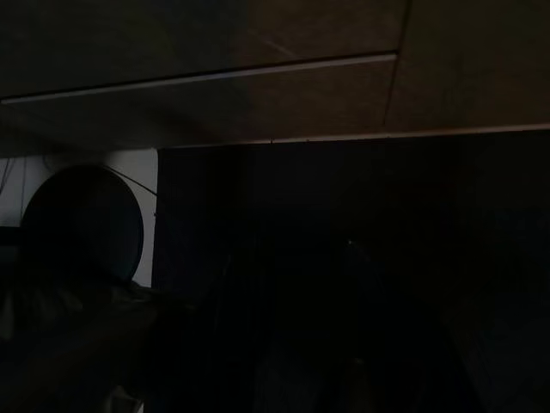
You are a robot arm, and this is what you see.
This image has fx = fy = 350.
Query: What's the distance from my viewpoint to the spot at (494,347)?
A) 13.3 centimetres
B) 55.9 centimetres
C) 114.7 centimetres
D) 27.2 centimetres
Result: B) 55.9 centimetres
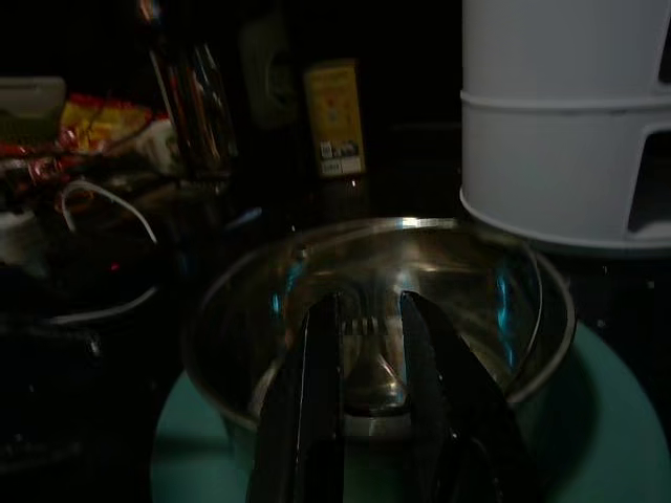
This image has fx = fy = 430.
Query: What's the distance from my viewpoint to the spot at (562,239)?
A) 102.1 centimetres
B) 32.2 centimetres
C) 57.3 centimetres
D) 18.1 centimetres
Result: B) 32.2 centimetres
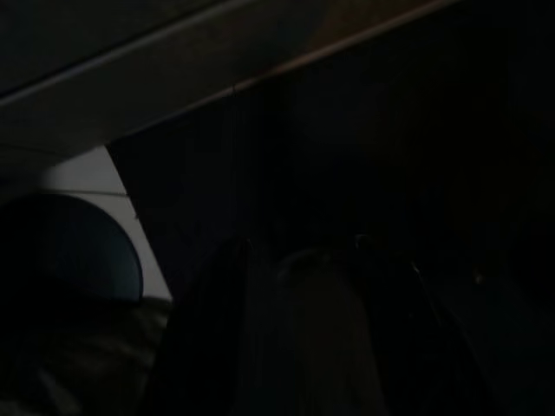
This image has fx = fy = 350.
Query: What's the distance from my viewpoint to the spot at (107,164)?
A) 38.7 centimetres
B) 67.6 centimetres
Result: B) 67.6 centimetres
